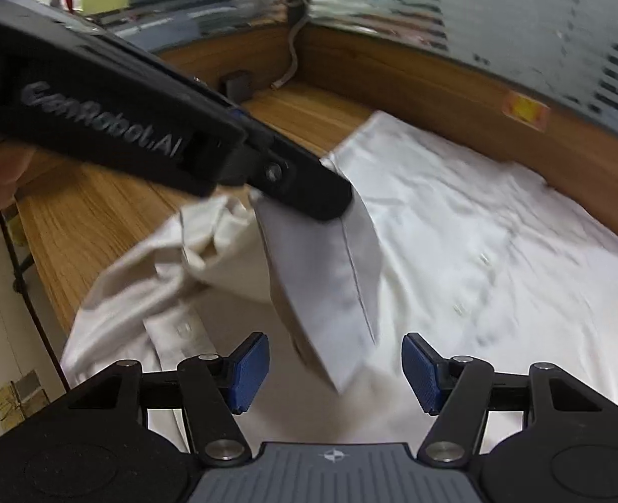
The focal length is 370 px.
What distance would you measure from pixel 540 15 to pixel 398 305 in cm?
45.8

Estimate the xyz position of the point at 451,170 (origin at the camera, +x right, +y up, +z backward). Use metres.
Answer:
(0.206, 0.118, -0.516)

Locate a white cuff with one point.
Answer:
(330,287)

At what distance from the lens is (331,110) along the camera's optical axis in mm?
649

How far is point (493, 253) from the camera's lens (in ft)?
1.27

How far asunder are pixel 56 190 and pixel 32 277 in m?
1.23

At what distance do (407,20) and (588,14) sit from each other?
30.5 centimetres

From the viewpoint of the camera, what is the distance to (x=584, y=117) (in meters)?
0.41

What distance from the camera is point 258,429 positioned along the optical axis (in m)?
0.26

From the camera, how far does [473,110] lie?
1.767 feet

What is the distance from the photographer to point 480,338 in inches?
12.37

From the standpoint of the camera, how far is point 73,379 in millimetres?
278

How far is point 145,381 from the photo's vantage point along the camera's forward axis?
0.09 metres

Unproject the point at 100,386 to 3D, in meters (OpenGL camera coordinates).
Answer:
(-0.051, -0.032, -0.077)

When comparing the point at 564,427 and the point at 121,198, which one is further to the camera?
the point at 121,198

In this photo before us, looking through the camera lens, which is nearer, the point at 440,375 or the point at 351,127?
the point at 440,375

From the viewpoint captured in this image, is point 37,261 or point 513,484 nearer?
point 513,484

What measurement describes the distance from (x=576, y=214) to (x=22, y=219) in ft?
2.64
